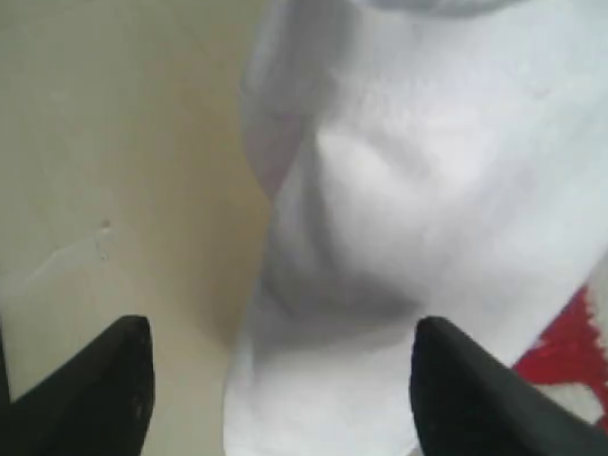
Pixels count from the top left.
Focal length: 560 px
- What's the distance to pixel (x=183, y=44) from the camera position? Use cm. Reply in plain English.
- It's roughly 43.2 centimeters from the lens.
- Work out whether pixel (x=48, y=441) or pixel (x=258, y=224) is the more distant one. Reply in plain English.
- It would be pixel (x=258, y=224).
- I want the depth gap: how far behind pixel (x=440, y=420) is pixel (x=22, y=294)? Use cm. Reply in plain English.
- Something like 22.2 centimeters.
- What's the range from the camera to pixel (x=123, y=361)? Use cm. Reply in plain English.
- That's 9.8 centimeters.
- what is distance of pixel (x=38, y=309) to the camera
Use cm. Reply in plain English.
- Estimated at 32.1 centimeters.
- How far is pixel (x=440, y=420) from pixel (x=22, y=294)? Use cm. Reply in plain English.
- Roughly 29.3 centimeters.
